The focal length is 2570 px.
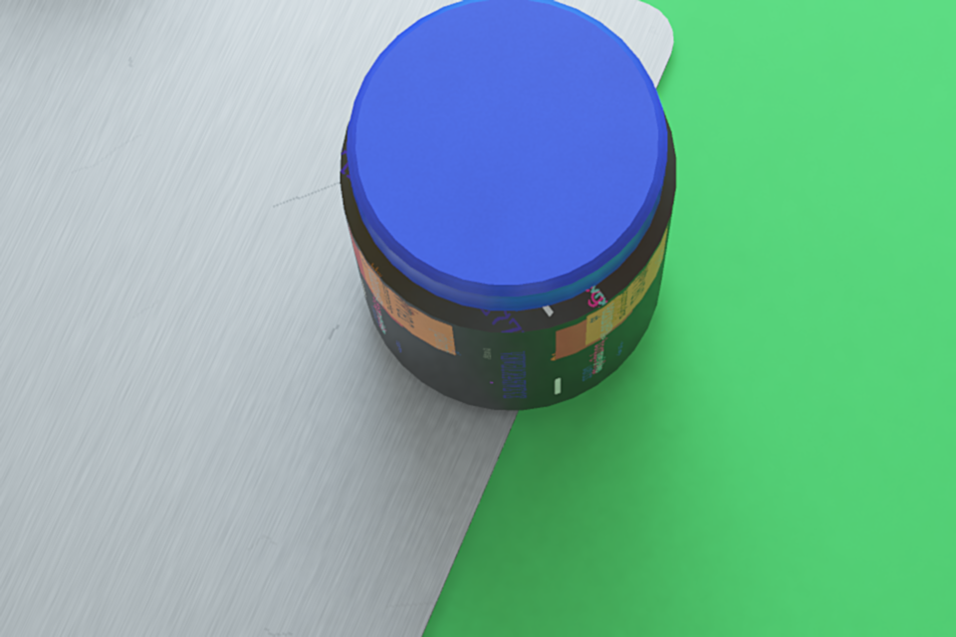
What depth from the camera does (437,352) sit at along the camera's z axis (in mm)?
585

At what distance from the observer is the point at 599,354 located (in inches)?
23.49

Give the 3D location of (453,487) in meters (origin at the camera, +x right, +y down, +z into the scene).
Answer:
(-0.006, 0.041, 0.625)

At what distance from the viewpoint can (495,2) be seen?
553 millimetres

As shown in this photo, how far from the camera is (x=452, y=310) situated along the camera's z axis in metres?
0.553

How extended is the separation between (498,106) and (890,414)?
0.476 feet

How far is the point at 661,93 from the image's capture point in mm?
654

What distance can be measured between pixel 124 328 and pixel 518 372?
0.360 ft

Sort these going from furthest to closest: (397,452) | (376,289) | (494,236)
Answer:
(397,452)
(376,289)
(494,236)

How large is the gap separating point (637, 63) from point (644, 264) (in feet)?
0.143

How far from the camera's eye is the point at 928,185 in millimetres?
645

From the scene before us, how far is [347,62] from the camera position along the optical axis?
65.5cm

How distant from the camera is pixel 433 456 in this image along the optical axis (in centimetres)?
62.7

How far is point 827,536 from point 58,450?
0.620 feet

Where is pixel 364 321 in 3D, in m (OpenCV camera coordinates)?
(-0.028, 0.001, 0.637)

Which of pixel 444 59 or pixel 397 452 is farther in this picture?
pixel 397 452

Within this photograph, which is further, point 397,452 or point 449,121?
point 397,452

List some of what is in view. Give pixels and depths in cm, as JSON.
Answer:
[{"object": "jar", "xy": [509, 200], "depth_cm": 54.1}]
